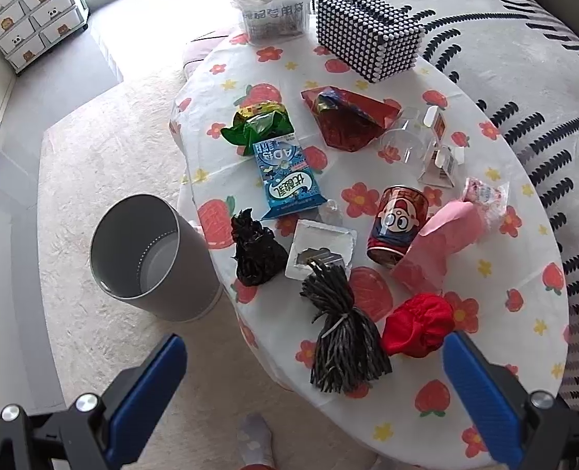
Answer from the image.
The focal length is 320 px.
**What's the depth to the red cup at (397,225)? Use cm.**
35.4 centimeters

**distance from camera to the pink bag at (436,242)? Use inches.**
13.7 inches

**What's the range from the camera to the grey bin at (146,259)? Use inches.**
31.9 inches

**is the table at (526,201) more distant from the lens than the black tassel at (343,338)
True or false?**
True

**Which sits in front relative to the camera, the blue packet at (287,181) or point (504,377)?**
Point (504,377)

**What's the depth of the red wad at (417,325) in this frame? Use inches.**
11.9 inches

